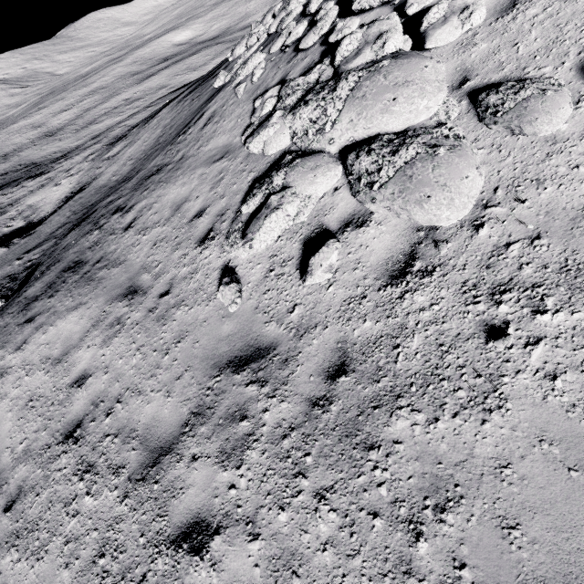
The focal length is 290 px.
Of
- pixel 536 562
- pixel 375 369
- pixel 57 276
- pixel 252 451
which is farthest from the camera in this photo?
pixel 57 276

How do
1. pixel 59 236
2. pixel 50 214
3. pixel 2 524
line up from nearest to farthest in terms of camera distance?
pixel 2 524
pixel 59 236
pixel 50 214

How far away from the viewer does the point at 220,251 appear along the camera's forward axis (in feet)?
18.3

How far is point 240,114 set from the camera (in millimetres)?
8281

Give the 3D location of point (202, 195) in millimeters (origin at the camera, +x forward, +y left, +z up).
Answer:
(7164, 2205, 2362)

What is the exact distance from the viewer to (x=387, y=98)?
4.20m

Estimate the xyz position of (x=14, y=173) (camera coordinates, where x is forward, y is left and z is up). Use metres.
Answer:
(58.12, 55.31, 23.52)

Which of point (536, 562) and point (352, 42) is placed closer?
point (536, 562)

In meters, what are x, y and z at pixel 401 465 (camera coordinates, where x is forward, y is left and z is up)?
(2.56, -0.95, -1.52)

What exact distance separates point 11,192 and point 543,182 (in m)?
44.6

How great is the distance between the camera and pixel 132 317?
6035mm

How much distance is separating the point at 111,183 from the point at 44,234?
14.3 feet

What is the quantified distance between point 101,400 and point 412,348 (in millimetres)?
5161

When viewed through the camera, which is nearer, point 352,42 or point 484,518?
point 484,518

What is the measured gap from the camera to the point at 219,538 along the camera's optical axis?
2984 millimetres

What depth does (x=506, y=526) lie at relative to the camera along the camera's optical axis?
207cm

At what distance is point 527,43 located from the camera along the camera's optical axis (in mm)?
3732

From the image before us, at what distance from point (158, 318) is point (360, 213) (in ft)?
13.6

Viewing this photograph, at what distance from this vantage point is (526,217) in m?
2.95

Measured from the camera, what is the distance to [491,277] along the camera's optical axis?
2.89 metres

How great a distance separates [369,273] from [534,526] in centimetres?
257

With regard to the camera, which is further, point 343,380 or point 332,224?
point 332,224

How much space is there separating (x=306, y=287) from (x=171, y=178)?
7048 millimetres
